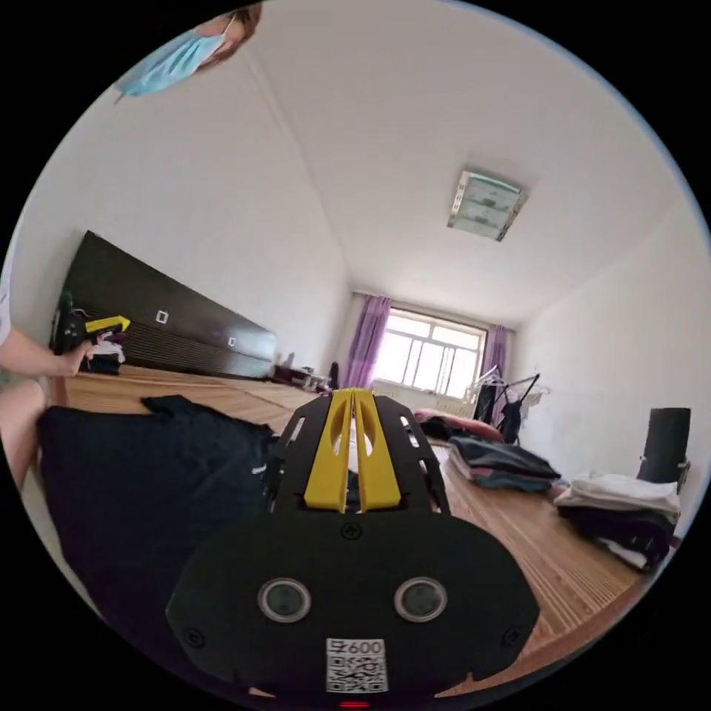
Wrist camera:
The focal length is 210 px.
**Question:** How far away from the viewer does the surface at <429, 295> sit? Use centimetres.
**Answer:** approx. 455 centimetres

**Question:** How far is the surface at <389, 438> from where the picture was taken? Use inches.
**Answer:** approx. 3 inches

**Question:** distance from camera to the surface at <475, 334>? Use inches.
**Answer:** approx. 199 inches

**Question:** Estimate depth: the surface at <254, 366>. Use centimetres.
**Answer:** approx. 229 centimetres

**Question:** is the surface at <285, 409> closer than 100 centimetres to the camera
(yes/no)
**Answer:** no

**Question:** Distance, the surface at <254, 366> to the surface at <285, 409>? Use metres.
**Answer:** approx. 1.30 metres

